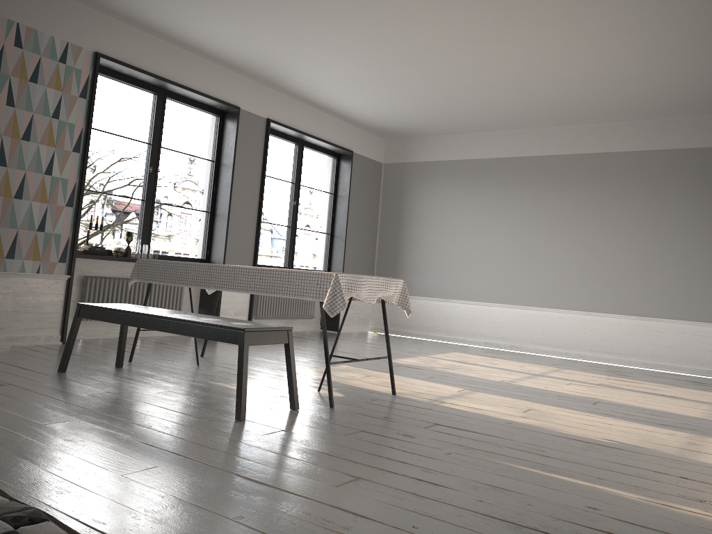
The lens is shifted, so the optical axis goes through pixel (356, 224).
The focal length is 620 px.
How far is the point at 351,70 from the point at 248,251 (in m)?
2.40

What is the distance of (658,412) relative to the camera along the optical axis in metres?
4.30

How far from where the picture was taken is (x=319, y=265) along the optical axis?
904cm

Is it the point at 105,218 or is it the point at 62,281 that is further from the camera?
the point at 105,218

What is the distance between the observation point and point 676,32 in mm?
5085

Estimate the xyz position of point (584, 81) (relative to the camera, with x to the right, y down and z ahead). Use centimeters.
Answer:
(238, -149, 641)

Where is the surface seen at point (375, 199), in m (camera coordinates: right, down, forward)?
(0.31, -0.39, 9.53)

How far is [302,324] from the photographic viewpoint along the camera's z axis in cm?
854

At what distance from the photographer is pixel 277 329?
134 inches

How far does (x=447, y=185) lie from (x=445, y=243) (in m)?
0.85

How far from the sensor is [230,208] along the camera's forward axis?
276 inches

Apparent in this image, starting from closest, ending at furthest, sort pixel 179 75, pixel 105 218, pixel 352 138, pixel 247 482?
pixel 247 482 → pixel 179 75 → pixel 352 138 → pixel 105 218

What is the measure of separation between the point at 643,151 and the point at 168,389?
633 cm

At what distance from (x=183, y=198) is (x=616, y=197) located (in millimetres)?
40818

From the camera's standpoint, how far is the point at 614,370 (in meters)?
6.76

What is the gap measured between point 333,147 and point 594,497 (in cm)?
676

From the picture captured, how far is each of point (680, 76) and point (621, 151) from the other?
1.73 meters

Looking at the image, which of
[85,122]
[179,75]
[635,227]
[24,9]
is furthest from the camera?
[635,227]

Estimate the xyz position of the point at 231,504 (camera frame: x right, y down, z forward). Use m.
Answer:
(-0.40, 0.90, 1.98)

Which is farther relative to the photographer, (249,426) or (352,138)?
(352,138)

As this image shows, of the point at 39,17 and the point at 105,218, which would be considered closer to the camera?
the point at 39,17

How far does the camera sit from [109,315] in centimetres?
385

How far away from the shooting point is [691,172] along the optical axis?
285 inches
